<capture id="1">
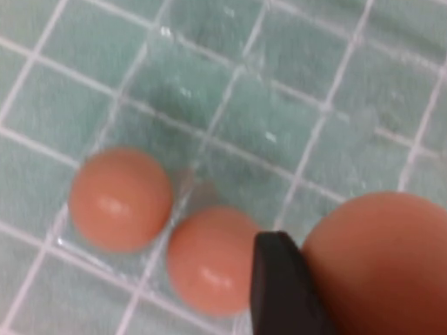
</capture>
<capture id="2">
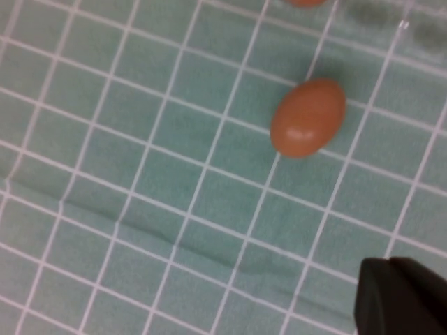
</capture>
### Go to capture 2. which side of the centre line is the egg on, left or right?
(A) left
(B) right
(B) right

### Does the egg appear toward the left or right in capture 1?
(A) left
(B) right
(A) left

